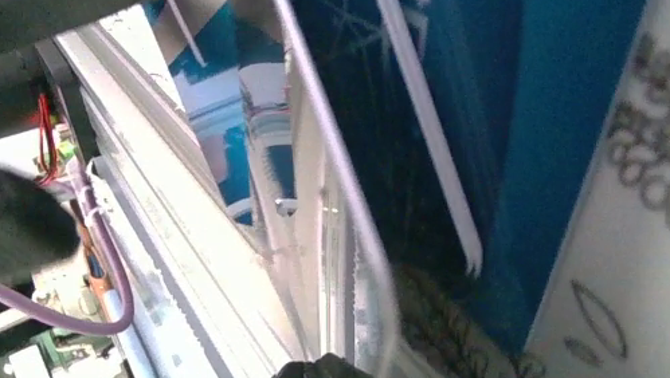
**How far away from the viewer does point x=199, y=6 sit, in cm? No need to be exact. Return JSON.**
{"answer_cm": 9}

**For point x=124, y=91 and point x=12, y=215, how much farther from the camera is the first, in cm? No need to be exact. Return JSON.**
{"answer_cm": 17}

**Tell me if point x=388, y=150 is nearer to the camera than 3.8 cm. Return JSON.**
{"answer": false}

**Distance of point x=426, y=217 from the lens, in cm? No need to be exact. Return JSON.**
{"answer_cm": 6}

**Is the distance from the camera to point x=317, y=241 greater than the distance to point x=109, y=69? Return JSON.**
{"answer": false}

